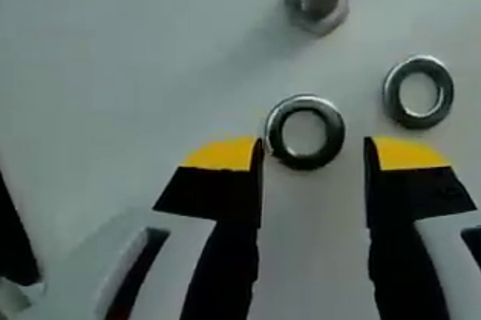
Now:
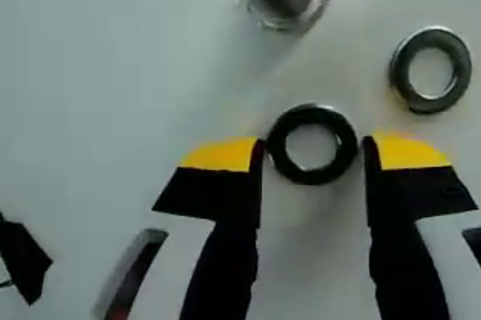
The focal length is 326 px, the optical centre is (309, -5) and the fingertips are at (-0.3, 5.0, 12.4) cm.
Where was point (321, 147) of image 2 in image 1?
[313, 136]
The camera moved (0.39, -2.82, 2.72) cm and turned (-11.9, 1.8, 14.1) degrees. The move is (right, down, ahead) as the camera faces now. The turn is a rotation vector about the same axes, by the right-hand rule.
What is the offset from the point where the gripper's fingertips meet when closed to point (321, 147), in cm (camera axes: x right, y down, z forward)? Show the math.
Same point in image 1: (313, 136)
Lens distortion: significant, but it mostly cancels in the depth
Without the rotation = (313, 136) rotated by (11.9, -1.8, -14.1) degrees = (327, 58)
Disparity in y = 58 − 147 = -89 px
Pixels from centre = 58 − (-5) = 63 px
Depth = (focal length × move down − pixels from centre × move ahead) / disparity = (326 × (-2.82) − 63 × 2.72) / (-89) = (-919.32 − 171.36) / (-89) = -1090.68 / (-89) = 12.3 cm
Right of the camera ≈ 0.5 cm
Down from the camera ≈ 6.2 cm
From the fingertips = (right, down, depth) − fingertips = (0.5, 6.2, 12.3) − (-0.3, 5.0, 12.4) = (0.8, 1.2, -0.1) cm
Between the fingers? maybe
